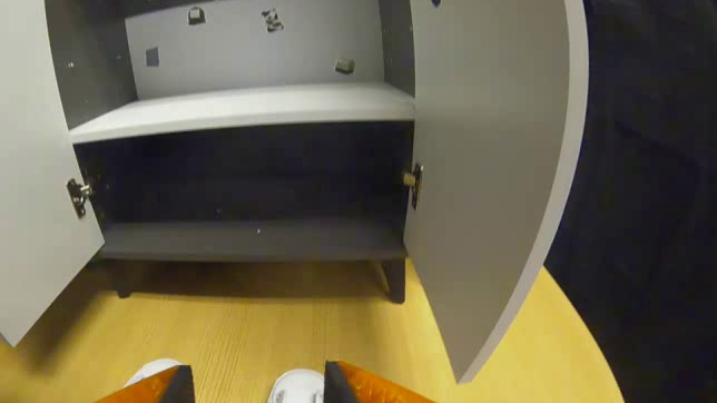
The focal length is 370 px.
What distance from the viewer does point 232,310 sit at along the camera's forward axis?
526 millimetres

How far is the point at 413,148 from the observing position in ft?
1.46

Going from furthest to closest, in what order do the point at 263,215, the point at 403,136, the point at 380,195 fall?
1. the point at 380,195
2. the point at 263,215
3. the point at 403,136

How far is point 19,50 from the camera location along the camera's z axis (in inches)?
9.23

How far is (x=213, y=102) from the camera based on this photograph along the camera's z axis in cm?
47.6

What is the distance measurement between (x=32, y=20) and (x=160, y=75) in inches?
13.57

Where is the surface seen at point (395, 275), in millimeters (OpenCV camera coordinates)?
(62, 128, 546)

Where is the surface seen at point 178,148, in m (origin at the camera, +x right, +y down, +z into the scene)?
(-0.374, -0.132, 0.676)

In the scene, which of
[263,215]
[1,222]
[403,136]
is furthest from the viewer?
[263,215]

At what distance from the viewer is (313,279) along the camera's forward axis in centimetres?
61.4

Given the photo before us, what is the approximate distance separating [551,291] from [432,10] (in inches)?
22.45

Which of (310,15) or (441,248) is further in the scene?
(310,15)

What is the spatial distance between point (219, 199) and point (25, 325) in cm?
41.7

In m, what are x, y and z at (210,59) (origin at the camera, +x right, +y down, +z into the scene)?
(-0.265, -0.317, 0.595)

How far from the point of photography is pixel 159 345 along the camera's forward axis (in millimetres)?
434

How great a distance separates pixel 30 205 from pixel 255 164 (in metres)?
0.48

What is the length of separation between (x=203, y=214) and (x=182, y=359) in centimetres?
27.9

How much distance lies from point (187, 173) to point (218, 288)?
314 millimetres

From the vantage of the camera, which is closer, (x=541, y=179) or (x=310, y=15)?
(x=541, y=179)

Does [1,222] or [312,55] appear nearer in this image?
[1,222]

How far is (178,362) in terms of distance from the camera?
1.302 ft

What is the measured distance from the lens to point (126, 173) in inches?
21.53

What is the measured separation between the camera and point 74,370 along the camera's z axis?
0.35 meters
